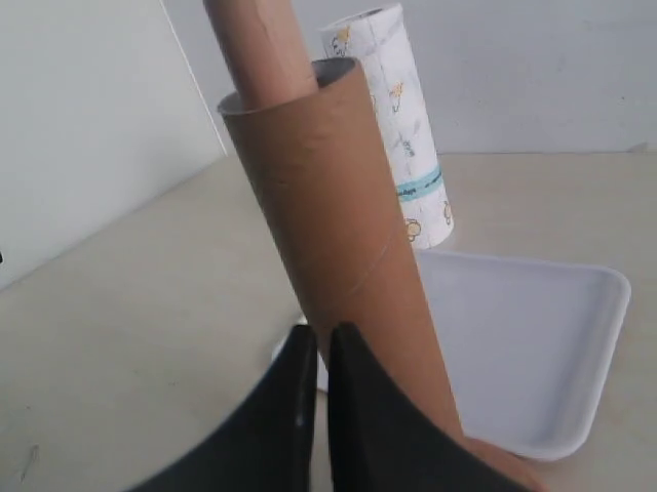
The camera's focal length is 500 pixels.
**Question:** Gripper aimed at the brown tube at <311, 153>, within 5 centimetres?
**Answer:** Yes

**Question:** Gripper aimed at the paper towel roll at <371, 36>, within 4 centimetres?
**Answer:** No

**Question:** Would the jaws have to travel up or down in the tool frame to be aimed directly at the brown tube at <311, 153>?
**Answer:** Up

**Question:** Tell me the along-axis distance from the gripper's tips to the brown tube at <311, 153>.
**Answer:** 5.4 centimetres

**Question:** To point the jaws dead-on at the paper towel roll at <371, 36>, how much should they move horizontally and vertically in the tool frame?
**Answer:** Right: 4.6 centimetres and up: 7.2 centimetres

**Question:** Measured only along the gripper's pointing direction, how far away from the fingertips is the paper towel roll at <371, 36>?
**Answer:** 39.4 centimetres

